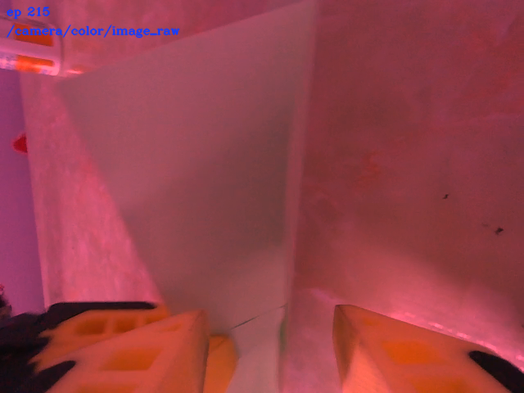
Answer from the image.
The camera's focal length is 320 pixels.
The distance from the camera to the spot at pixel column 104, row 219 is 11.9 inches.
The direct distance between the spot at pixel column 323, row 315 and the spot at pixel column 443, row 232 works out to 2.5 inches.
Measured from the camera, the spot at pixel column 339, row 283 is 5.2 inches away.
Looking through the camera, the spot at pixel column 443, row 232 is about 4.0 inches away.
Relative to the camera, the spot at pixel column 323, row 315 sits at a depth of 5.5 inches.
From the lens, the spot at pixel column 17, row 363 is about 3.9 inches away.
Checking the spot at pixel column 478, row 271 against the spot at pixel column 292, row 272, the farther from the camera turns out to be the spot at pixel column 292, row 272.
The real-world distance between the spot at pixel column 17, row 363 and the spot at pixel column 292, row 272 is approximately 4.1 inches.
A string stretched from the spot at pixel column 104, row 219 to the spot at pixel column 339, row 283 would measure 9.9 inches.
